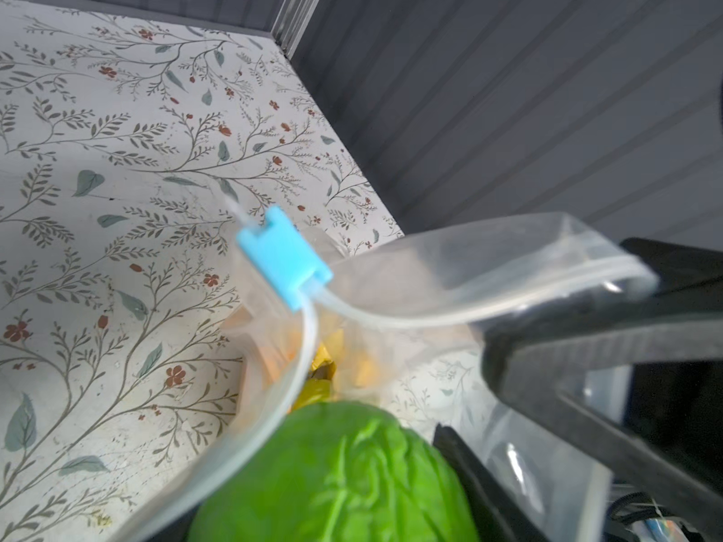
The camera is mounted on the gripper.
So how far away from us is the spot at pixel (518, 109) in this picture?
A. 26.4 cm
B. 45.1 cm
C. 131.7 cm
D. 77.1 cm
B
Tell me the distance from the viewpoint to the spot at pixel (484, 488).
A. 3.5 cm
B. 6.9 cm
B
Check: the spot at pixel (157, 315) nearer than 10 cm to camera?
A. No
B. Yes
A
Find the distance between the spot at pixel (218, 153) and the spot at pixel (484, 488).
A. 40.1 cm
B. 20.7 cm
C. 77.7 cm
A
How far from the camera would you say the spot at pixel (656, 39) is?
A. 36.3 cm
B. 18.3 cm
A
